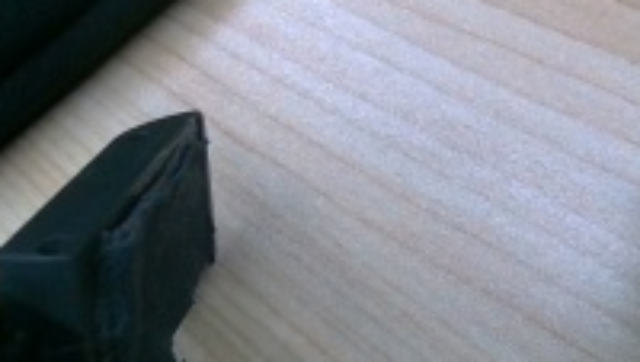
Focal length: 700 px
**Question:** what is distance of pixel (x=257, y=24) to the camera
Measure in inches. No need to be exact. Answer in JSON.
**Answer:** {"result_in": 5}

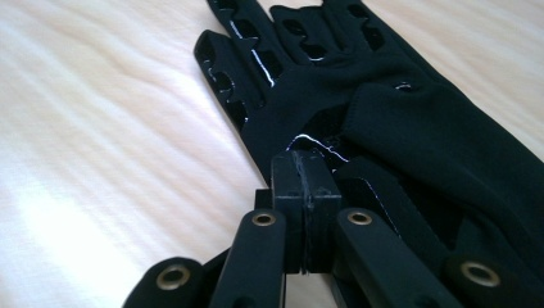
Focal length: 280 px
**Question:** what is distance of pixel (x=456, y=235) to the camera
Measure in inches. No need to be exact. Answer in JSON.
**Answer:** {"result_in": 4}

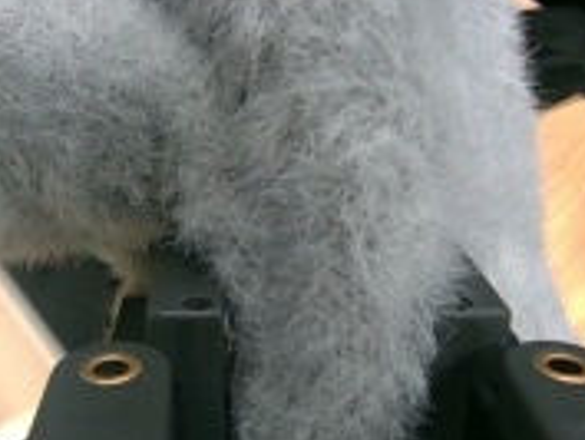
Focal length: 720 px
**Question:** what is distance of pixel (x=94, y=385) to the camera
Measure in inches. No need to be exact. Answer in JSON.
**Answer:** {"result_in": 3}

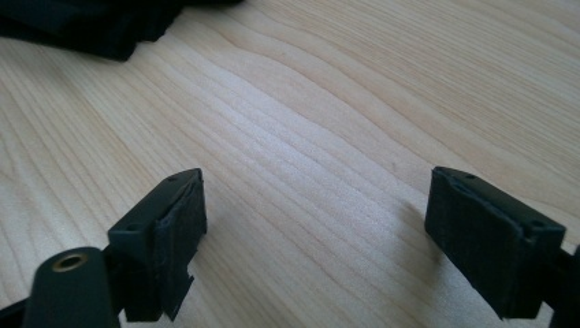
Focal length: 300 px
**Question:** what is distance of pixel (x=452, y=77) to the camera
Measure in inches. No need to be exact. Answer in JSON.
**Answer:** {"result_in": 5}

